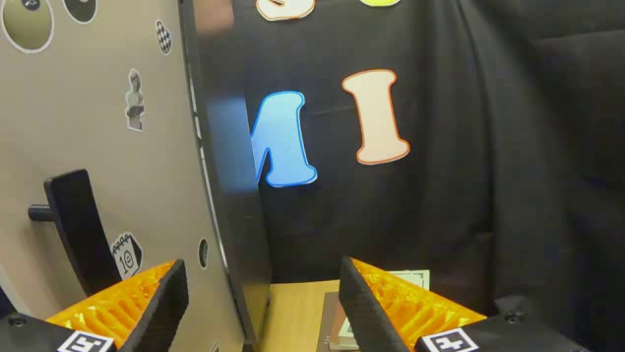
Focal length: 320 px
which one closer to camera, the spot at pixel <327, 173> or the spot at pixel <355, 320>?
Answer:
spot at pixel <355, 320>
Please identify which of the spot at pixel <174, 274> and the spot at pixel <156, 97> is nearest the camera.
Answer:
spot at pixel <174, 274>
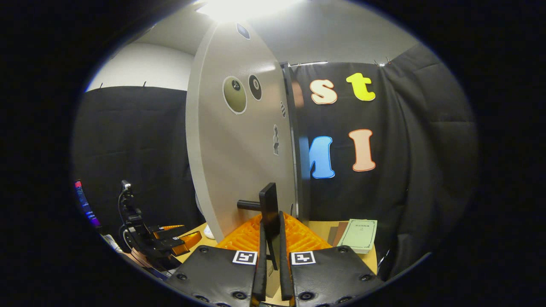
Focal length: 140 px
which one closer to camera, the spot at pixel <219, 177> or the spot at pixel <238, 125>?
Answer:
spot at pixel <219, 177>
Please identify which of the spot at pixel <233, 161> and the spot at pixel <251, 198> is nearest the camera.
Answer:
spot at pixel <233, 161>
